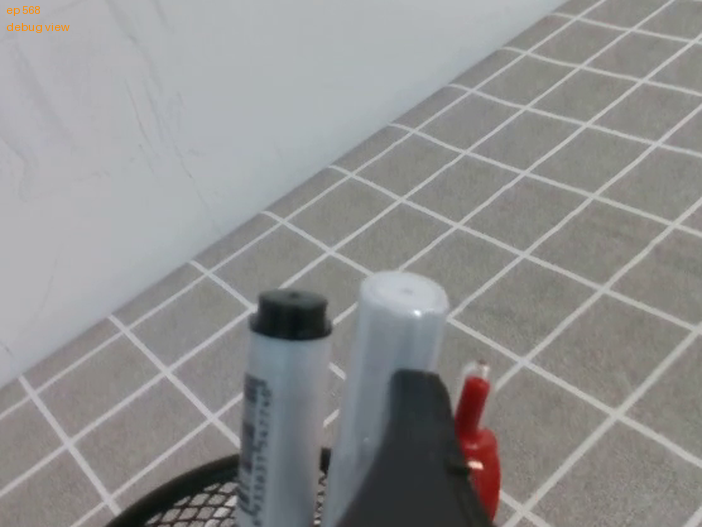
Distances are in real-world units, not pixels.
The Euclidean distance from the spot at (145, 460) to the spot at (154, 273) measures 11.0 centimeters.
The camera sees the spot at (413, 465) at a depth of 8.3 centimeters.
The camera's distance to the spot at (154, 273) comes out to 37.7 centimeters.
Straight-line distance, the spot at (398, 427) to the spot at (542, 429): 18.5 centimeters.
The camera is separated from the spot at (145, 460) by 29.5 centimeters.
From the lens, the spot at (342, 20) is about 39.5 centimeters away.
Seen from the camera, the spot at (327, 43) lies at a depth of 39.4 centimeters.
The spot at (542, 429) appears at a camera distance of 26.4 centimeters.
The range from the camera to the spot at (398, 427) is 9.3 centimeters.
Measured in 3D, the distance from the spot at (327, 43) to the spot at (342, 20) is 1.4 centimeters.
